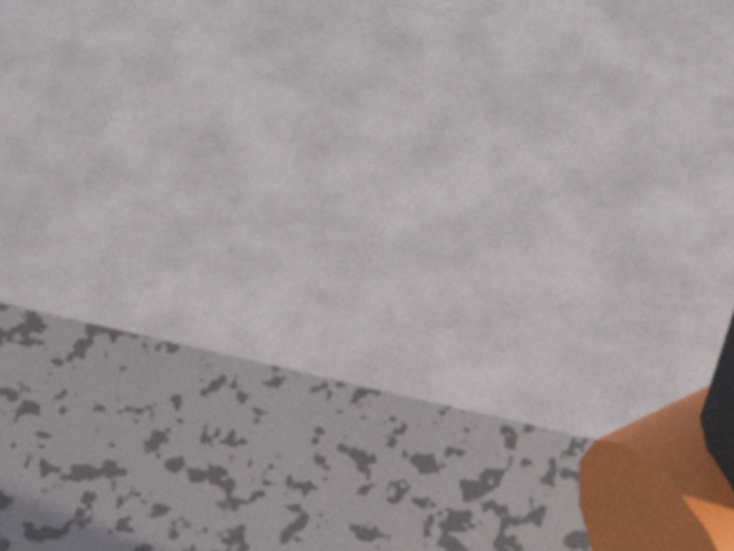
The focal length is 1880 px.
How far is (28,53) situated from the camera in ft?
6.235

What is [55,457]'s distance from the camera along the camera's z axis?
0.630 metres

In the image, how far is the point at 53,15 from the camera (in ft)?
6.344

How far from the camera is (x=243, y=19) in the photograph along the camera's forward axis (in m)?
1.940

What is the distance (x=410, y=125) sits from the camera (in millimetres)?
1860

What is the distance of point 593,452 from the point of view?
408 mm

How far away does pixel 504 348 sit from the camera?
5.594ft
